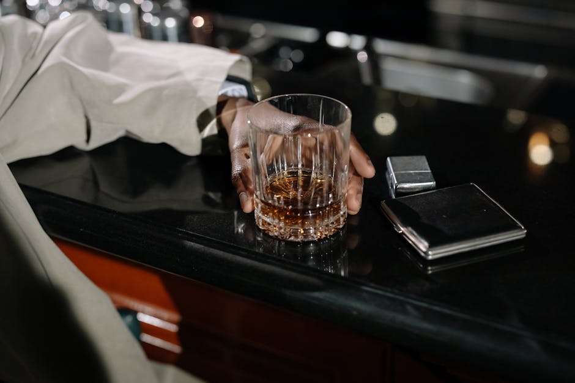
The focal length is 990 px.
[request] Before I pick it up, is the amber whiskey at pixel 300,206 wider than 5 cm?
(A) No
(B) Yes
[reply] B
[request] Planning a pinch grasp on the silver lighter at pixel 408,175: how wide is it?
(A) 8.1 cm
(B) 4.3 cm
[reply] B
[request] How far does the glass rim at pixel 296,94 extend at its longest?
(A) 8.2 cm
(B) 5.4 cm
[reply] A
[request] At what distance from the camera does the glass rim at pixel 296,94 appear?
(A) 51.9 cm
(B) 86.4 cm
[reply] B
